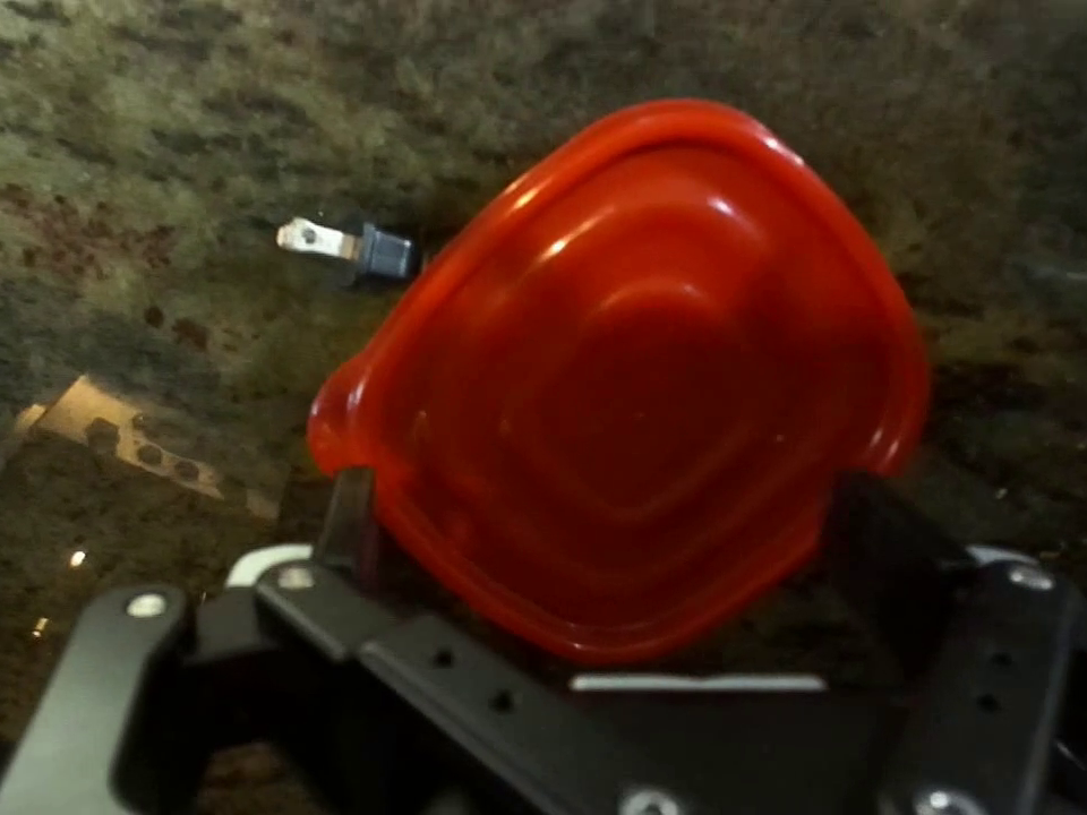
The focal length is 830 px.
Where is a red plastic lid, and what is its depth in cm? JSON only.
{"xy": [626, 377], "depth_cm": 24.4}
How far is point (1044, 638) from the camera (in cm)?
9.7
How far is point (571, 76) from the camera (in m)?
0.222
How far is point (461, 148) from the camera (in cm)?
22.8
